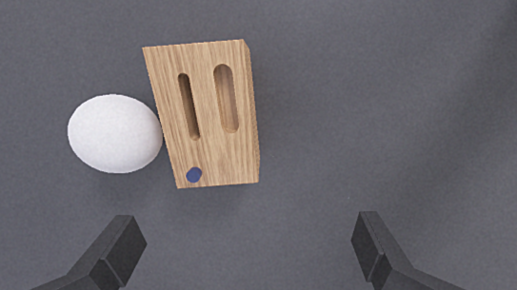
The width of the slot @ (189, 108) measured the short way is 0.7 cm.
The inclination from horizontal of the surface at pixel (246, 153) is 0°.
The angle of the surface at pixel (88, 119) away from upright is 55°.
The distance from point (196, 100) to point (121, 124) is 5.5 cm.
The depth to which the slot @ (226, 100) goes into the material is 1.0 cm.
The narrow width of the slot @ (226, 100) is 1.2 cm.
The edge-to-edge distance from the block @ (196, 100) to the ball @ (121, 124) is 1.6 cm.
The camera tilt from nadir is 17°.
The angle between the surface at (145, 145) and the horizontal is 62°.
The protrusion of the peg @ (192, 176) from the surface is 0.6 cm.
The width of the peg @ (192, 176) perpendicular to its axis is 1.0 cm.
